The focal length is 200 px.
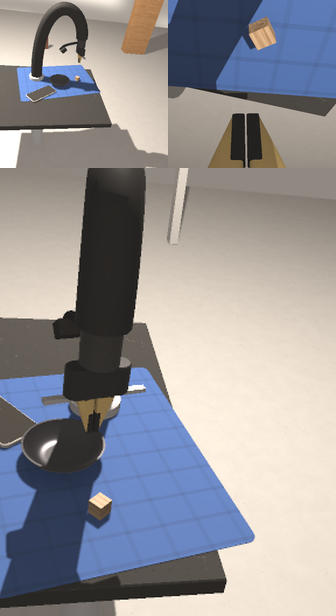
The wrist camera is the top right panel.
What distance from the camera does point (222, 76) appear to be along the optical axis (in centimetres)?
29.1

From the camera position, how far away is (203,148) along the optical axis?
5.430 ft

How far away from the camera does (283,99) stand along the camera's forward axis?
12.77 inches

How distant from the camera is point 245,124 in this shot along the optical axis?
56.71 inches

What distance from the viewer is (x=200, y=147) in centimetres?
164.5

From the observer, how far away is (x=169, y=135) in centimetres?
154.1

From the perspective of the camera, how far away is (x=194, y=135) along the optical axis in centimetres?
153.9

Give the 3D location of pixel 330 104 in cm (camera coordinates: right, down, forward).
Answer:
(12.4, 3.3, 33.2)

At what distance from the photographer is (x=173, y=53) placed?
0.26 meters

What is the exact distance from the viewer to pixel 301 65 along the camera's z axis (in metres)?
0.28
